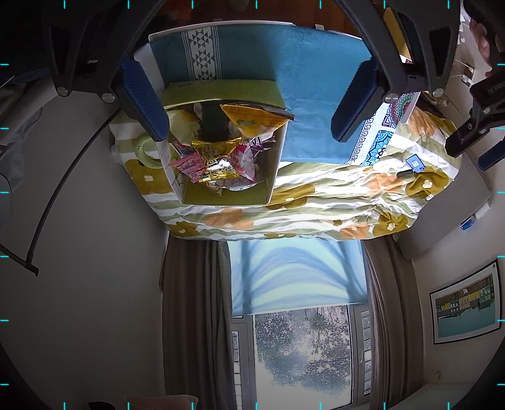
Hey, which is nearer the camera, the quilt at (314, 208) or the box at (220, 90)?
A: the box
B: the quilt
A
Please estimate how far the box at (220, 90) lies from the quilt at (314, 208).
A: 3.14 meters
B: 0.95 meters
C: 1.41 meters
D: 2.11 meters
B
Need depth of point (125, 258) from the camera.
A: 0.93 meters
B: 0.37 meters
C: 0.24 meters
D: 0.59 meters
A
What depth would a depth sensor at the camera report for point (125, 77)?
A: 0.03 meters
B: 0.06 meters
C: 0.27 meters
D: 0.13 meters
B
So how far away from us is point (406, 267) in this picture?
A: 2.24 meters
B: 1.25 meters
B
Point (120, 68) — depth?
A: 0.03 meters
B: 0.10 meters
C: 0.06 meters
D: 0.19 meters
C
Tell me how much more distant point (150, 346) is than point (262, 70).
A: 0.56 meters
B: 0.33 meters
A
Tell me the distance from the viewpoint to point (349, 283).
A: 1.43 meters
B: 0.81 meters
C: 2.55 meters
A
